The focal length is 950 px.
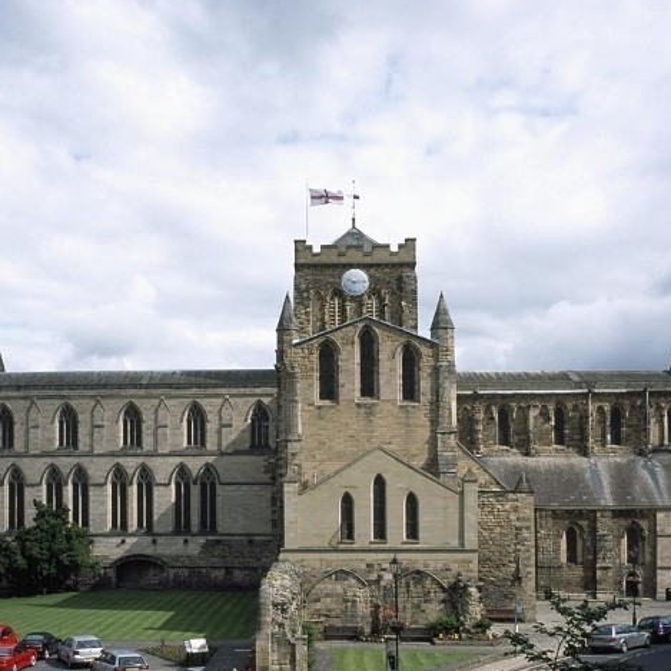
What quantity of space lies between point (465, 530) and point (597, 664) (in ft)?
90.2

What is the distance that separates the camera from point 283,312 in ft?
167

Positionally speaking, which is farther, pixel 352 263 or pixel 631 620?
pixel 352 263

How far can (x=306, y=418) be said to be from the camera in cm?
4795

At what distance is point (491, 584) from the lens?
157 ft

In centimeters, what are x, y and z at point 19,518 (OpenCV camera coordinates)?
(-2280, 1321, 6860)

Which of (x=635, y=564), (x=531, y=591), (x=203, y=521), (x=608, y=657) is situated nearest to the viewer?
(x=608, y=657)

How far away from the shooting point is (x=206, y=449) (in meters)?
68.8

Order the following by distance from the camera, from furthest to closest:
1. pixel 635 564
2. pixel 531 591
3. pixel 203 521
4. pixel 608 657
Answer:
pixel 203 521, pixel 635 564, pixel 531 591, pixel 608 657

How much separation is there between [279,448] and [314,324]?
39.6 feet

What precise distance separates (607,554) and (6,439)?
42638 millimetres

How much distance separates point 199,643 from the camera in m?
37.0

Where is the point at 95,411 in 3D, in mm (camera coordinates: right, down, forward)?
(-17445, 5511, 68990)

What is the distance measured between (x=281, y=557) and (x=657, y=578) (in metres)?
24.6

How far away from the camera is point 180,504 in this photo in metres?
68.6

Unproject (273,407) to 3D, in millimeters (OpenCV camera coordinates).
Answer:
(-4480, 5218, 69161)

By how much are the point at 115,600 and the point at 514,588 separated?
25.7 m

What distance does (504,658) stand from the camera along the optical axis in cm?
3710

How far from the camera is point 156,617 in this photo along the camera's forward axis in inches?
2005

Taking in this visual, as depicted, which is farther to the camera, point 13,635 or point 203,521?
point 203,521

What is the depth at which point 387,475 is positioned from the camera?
43.7m

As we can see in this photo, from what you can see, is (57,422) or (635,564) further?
(57,422)

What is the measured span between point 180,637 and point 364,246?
2891 centimetres
